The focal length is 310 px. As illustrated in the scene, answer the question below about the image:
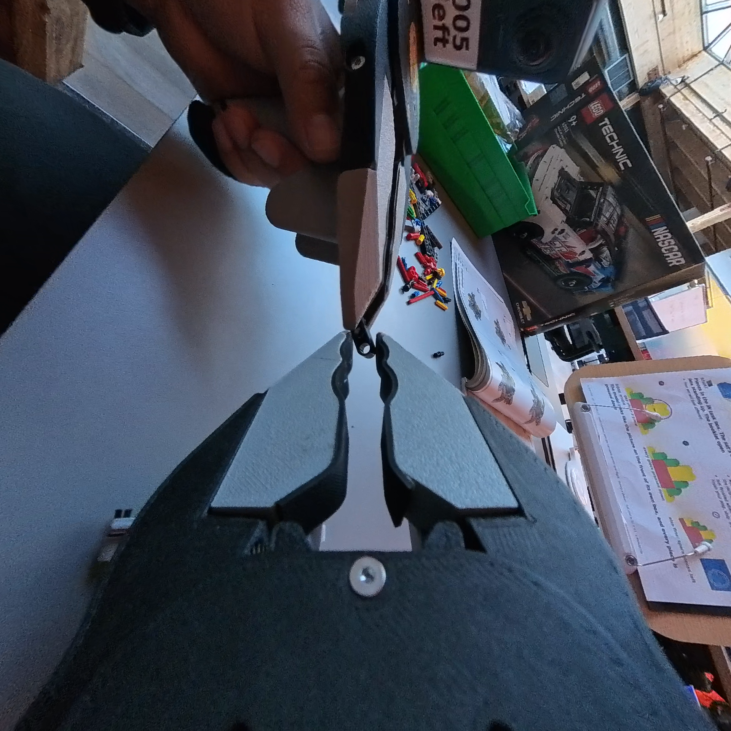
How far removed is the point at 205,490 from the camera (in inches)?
2.64

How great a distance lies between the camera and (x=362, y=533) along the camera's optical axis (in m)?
0.20

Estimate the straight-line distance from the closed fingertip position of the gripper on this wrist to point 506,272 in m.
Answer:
0.60

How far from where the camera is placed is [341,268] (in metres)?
0.13

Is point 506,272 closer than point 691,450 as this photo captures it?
No

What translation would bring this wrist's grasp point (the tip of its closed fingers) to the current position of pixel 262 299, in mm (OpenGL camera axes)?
(-66, 28, -44)

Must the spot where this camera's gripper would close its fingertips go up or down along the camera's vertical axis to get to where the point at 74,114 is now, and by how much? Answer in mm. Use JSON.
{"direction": "up", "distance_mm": 180}

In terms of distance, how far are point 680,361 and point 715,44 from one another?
338.59 inches

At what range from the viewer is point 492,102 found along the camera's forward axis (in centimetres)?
57.4

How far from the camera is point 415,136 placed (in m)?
0.18

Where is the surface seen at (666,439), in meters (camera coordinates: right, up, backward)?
(0.413, -0.101, -0.421)

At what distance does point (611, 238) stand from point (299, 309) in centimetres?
59.0

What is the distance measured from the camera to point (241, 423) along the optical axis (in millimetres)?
84

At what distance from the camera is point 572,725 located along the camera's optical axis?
3.7cm

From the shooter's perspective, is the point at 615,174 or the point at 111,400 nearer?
the point at 111,400

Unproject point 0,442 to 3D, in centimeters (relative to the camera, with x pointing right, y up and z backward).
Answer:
(-12.3, -2.6, -10.4)

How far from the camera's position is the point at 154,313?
0.15 meters

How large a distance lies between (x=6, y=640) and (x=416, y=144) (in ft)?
0.88

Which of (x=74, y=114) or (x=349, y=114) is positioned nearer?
(x=349, y=114)

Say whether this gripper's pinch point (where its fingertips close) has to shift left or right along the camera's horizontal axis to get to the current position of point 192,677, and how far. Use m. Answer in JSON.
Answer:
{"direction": "left", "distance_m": 0.022}

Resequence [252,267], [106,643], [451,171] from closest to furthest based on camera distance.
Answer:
[106,643], [252,267], [451,171]

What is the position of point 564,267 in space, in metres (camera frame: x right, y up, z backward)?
(0.370, 0.182, -0.572)

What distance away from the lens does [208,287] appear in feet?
0.57

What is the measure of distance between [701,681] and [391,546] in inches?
79.48

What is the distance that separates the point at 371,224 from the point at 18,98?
28.5 cm

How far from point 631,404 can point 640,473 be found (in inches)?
3.85

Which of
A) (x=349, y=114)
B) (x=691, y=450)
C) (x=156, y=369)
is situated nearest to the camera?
(x=349, y=114)
